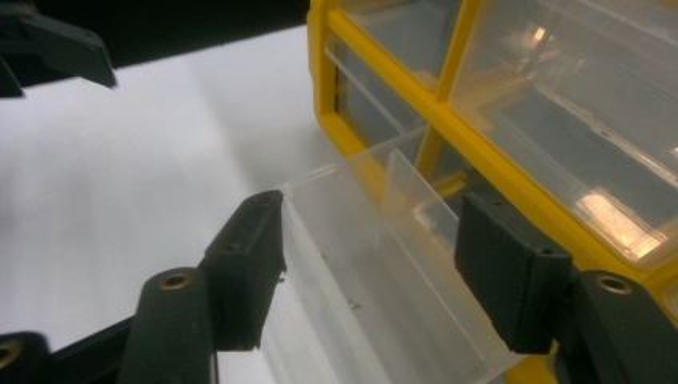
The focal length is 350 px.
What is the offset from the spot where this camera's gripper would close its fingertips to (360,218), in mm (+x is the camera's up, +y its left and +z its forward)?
(-11, -6, 125)

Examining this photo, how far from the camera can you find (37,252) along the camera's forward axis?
0.26 m

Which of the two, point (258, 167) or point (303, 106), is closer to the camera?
point (258, 167)

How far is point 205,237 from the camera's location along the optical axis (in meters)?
0.27

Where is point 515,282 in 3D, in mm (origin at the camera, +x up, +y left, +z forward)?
(-20, -38, 75)

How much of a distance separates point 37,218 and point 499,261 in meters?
0.34

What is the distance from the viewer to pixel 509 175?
163 millimetres

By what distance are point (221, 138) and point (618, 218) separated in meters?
0.31

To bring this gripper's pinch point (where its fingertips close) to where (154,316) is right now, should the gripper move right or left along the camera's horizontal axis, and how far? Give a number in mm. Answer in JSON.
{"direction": "left", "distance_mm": 39}

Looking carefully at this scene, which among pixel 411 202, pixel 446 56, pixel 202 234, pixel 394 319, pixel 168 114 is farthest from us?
pixel 168 114

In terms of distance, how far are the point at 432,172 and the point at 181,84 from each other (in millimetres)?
308

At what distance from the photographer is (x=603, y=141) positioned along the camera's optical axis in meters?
0.13

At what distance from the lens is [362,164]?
0.19 m

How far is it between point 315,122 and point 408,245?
0.594ft

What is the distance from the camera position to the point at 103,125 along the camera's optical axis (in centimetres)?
34.5

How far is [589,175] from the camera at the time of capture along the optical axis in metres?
0.14

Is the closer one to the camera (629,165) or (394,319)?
(629,165)

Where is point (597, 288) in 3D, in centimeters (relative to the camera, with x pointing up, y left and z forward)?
(-1.8, -4.8, 6.4)

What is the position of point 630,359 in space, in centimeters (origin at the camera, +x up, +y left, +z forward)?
(-2.4, -4.2, 5.0)

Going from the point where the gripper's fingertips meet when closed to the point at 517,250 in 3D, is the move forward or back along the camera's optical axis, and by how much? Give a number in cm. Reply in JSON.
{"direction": "back", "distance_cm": 3.7}

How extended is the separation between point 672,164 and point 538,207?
0.161 ft

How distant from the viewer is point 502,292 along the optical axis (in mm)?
80

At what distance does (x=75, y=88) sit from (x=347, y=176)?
0.36 metres

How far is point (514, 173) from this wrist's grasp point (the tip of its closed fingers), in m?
0.09

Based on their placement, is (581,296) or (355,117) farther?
(355,117)

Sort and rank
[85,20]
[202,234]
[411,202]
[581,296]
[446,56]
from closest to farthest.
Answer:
[581,296]
[446,56]
[411,202]
[202,234]
[85,20]

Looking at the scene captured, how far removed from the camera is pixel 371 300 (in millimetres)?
247
